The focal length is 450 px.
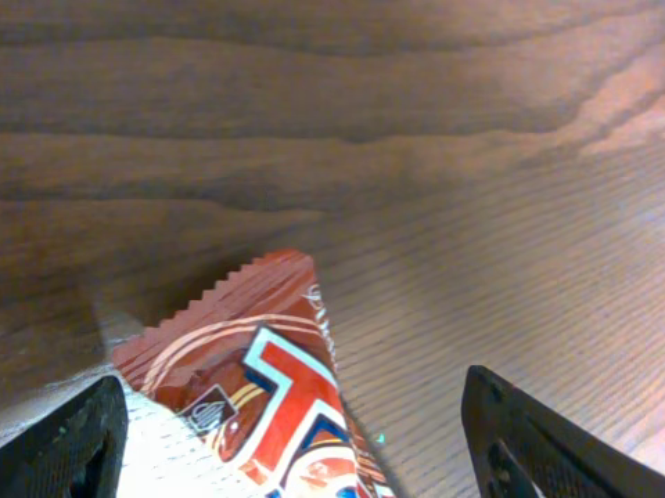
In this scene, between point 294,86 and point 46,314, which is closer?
point 46,314

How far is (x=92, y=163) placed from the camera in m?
0.10

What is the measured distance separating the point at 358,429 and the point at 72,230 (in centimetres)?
10.9

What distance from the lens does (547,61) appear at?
197mm

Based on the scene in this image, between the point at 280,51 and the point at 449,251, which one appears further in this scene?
the point at 449,251

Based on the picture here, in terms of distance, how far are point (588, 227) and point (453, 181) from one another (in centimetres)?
9.4

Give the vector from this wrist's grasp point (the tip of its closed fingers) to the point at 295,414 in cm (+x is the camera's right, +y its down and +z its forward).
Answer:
(0.2, 0.2, 0.3)

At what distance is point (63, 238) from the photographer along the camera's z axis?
0.10 metres

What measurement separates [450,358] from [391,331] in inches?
1.33

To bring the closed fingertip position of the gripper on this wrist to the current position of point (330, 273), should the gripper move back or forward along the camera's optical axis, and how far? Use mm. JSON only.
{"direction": "forward", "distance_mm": 48}

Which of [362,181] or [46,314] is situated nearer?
[46,314]

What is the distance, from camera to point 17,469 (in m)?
0.06

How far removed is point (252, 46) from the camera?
0.399ft

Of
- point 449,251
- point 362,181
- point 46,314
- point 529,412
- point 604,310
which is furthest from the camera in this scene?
point 604,310

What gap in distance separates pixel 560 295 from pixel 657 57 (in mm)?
141

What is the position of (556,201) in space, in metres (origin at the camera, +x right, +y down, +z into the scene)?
(0.098, -0.021, 0.208)

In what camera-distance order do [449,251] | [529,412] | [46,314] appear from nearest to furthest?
[529,412], [46,314], [449,251]

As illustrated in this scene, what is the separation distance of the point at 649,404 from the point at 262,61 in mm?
286

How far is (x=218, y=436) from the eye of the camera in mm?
92

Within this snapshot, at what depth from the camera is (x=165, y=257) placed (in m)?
0.11

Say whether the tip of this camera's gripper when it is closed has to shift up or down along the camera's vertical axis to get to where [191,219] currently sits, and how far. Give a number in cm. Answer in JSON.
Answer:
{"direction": "up", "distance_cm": 4.2}

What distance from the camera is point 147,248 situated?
110 millimetres

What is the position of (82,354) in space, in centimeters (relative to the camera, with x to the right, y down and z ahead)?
(-6.0, 2.6, 10.3)

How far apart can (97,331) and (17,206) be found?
0.03 m

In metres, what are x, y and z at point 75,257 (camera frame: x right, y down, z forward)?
(-0.061, 0.002, 0.100)

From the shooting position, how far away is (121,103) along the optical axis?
4.07 inches

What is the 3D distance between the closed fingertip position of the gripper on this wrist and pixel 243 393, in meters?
0.01
